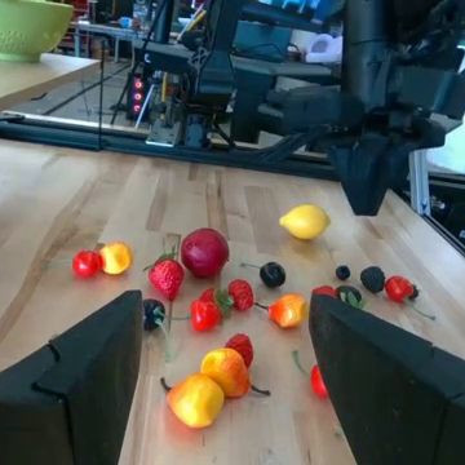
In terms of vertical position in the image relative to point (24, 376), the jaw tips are further up.
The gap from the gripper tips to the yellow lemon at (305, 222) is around 43.1 centimeters.
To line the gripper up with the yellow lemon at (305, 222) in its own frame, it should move 13.1 centimeters to the right and 10.5 centimeters down.
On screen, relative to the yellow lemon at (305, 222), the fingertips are lower.
